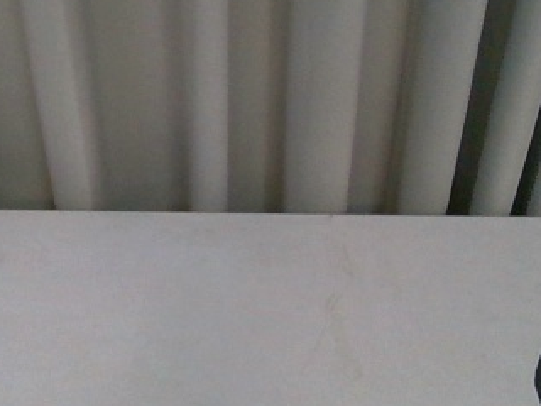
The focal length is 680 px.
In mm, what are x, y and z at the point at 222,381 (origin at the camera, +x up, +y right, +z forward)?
(-114, -31, 429)

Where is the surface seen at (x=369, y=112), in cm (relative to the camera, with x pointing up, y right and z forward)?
(8.2, 8.8, 62.3)

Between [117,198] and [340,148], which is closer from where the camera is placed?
[340,148]

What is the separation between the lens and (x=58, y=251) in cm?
55.0

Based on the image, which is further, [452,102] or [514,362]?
[452,102]

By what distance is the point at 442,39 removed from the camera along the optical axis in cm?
57.0

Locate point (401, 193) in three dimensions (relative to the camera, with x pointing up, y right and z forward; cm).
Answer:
(0.9, 12.3, 66.1)

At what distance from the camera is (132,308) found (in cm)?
48.9

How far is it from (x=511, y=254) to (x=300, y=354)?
21.7cm

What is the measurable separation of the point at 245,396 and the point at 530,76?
35.9 centimetres

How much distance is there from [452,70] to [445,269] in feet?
0.55

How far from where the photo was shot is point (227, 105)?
0.60 meters

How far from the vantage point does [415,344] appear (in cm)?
47.0

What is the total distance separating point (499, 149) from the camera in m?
0.62

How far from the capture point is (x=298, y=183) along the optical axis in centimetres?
64.0

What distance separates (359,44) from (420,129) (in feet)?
0.34

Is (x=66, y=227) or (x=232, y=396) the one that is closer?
(x=232, y=396)

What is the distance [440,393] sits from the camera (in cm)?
43.2

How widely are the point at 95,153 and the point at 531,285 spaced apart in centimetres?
38.9

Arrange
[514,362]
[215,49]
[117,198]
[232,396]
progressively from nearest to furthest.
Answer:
[232,396]
[514,362]
[215,49]
[117,198]

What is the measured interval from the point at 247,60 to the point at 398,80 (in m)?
0.14

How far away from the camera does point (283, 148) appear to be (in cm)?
64.4

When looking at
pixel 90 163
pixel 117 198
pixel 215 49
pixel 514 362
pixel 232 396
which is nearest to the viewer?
pixel 232 396
